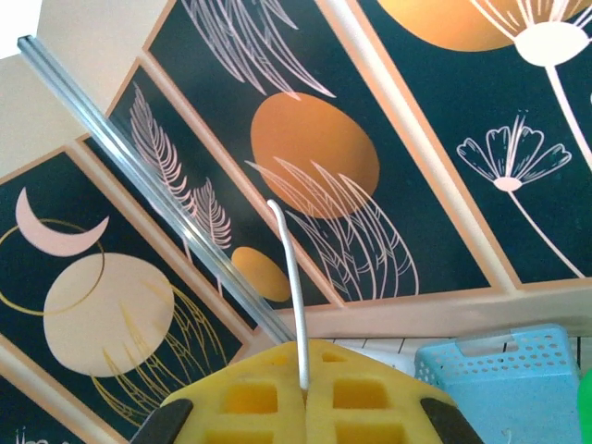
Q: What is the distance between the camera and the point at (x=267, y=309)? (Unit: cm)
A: 97.0 cm.
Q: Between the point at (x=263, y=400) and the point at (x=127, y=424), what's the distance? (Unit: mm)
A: 826 mm.
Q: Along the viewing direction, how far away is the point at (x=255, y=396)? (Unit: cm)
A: 7.2 cm.
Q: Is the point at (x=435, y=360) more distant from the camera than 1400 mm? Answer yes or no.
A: No.
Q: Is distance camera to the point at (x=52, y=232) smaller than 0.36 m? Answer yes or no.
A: No.
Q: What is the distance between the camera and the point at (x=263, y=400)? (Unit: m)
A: 0.072 m.
